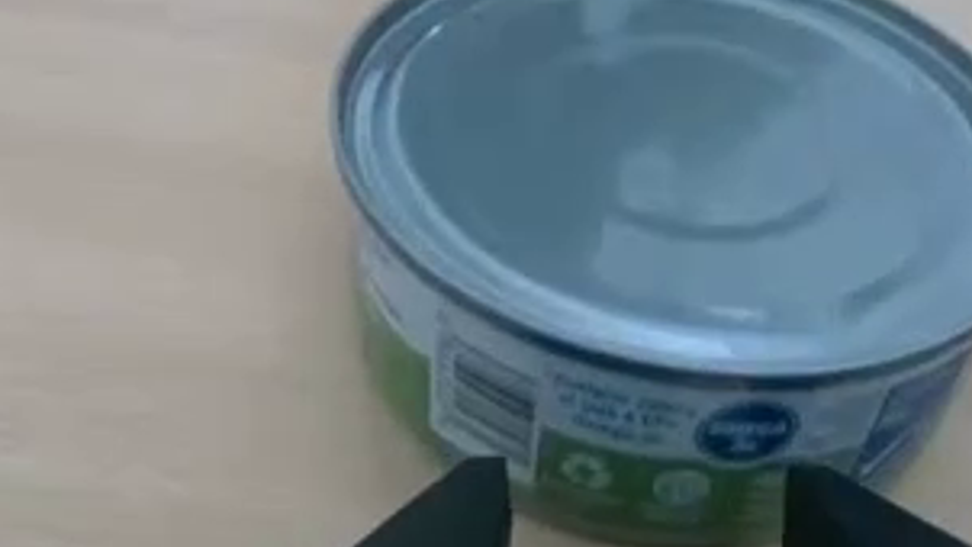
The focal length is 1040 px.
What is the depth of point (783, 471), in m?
0.11
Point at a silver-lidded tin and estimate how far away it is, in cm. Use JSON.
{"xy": [696, 175], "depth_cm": 11.8}
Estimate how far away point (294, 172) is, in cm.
16.0
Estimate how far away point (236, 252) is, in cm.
14.8
